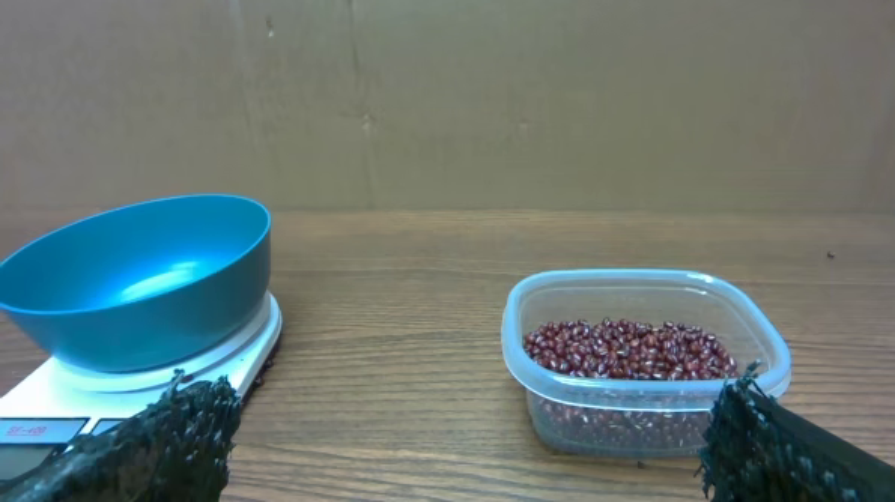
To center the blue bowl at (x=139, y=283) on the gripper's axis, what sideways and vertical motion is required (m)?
0.279 m to the left, then 0.134 m down

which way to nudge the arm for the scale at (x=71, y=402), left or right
left

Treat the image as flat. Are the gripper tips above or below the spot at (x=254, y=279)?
below

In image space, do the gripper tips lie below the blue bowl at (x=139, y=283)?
yes

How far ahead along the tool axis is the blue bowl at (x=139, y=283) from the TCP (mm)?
268 mm

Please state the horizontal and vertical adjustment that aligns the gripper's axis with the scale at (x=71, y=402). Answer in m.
0.265 m to the left, then 0.162 m down

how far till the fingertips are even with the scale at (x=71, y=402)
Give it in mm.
165 mm

